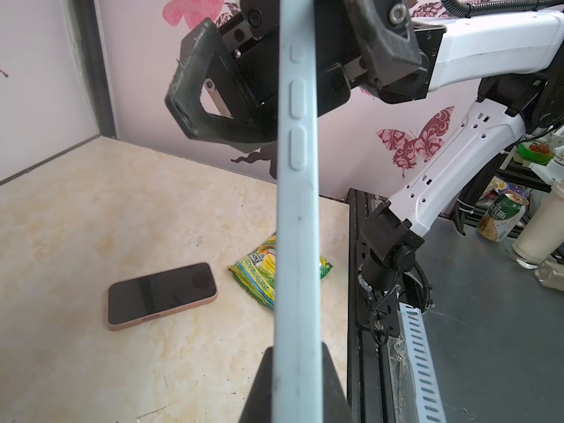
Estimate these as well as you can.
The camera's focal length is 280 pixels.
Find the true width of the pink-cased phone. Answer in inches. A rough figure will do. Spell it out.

Three inches

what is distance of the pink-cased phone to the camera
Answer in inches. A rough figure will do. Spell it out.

Sixteen inches

